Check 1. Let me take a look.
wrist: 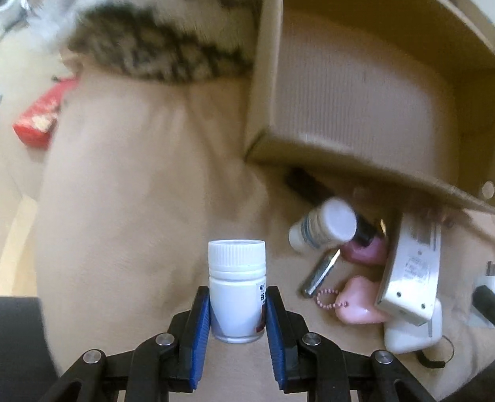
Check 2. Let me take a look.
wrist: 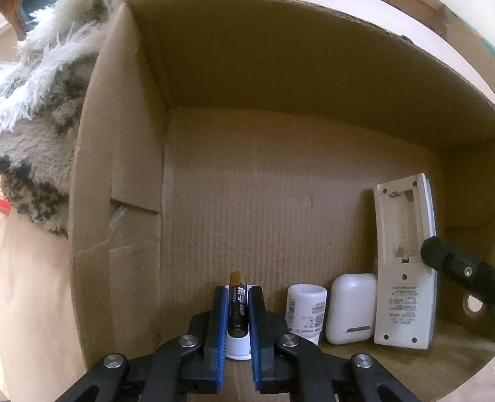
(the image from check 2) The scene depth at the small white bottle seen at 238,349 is 12.8 centimetres.
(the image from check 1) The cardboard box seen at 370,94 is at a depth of 18.2 centimetres.
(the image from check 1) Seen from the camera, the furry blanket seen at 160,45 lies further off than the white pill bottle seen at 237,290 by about 7.3 centimetres.
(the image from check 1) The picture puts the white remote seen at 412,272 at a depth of 12.2 centimetres.
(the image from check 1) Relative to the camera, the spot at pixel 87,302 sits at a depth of 11.9 centimetres.
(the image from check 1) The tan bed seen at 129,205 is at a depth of 14.2 centimetres.
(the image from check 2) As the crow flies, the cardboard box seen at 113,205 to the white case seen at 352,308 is 15.6 centimetres.
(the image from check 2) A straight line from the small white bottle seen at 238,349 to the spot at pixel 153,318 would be 5.6 centimetres long.
